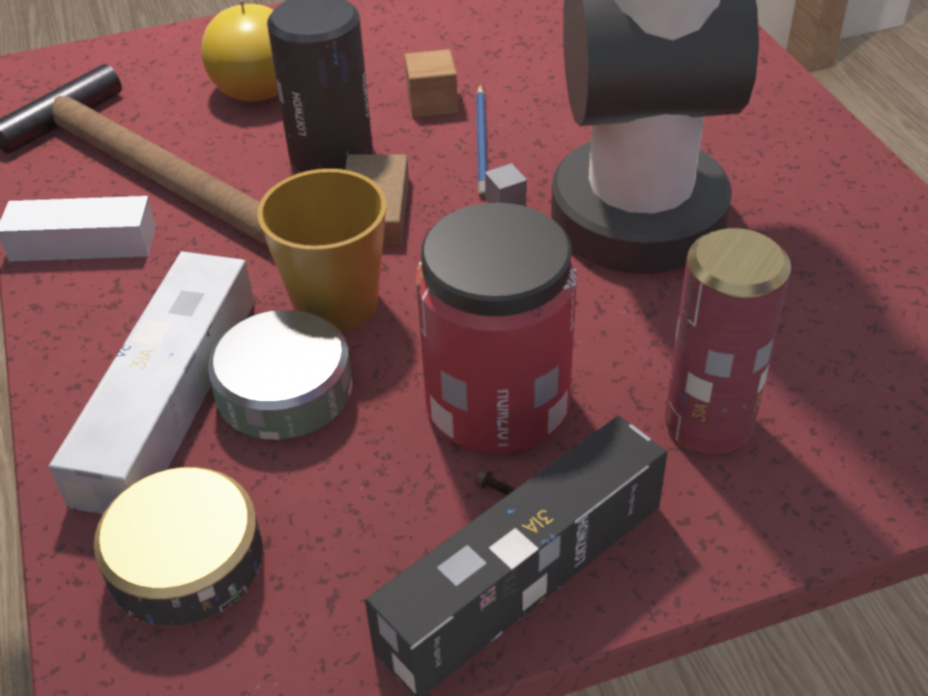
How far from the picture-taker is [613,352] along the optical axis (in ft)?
2.426

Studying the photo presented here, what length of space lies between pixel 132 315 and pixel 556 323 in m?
0.316

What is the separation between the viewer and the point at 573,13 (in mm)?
722

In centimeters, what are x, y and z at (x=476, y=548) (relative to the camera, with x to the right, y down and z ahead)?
(0.6, 10.0, 57.4)

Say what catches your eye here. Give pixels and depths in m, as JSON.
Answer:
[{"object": "can", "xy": [321, 81], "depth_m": 0.816}, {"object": "bolt", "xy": [492, 482], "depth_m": 0.657}]

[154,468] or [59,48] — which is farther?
[59,48]

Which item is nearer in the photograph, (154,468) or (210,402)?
(154,468)

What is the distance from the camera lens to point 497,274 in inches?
23.87

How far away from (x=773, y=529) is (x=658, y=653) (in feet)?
0.321

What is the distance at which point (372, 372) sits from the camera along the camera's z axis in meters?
0.733

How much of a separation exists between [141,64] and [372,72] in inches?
8.07

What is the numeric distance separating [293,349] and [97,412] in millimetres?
119

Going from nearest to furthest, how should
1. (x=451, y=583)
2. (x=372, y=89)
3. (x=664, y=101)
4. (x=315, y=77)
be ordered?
1. (x=451, y=583)
2. (x=664, y=101)
3. (x=315, y=77)
4. (x=372, y=89)

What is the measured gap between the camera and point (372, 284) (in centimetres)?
74.5

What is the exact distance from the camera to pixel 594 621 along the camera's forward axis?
23.65 inches

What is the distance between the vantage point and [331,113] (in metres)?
0.836

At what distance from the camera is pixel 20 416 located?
715 millimetres

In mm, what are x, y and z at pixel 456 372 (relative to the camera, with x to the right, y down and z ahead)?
(-4, 14, 636)
